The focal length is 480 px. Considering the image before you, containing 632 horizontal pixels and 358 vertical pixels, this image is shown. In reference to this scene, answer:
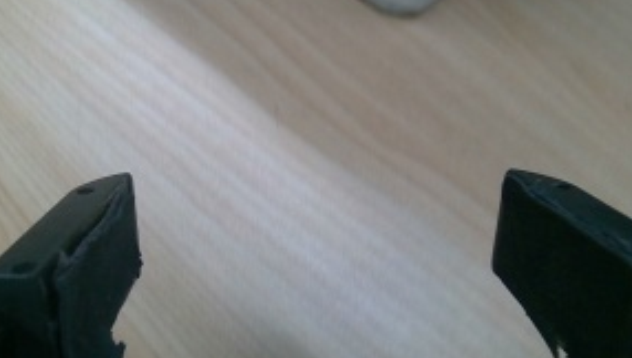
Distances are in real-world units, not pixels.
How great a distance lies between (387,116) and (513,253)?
0.349 ft

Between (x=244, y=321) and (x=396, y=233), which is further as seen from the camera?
(x=396, y=233)

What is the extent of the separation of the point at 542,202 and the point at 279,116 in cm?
10.9

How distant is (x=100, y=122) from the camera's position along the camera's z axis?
0.506 ft

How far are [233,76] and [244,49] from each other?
1.4 cm

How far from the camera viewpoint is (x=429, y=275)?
0.547ft

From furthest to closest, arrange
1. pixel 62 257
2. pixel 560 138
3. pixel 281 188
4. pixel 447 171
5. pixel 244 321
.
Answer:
pixel 560 138, pixel 447 171, pixel 281 188, pixel 244 321, pixel 62 257

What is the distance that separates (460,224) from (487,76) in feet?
0.250

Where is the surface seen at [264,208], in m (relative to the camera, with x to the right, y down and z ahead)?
(-0.017, 0.010, 0.158)

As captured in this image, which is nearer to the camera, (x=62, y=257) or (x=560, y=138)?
(x=62, y=257)

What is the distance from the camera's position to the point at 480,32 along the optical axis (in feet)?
0.754

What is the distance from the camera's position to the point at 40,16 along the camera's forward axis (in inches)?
6.46

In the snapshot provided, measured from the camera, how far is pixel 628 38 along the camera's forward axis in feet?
0.856

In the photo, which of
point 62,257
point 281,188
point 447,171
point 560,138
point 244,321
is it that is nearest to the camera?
point 62,257

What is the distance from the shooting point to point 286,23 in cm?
19.7

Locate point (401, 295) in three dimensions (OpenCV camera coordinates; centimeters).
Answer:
(2.7, 3.8, 16.1)

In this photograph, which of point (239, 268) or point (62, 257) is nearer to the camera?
point (62, 257)

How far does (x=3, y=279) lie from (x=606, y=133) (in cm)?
23.9

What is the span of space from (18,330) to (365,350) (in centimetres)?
10.9

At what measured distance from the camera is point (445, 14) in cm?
22.8

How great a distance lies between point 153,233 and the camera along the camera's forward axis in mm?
144

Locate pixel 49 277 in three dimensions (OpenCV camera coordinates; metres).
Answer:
(-0.035, 0.013, 0.061)

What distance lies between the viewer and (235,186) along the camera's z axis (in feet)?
0.521
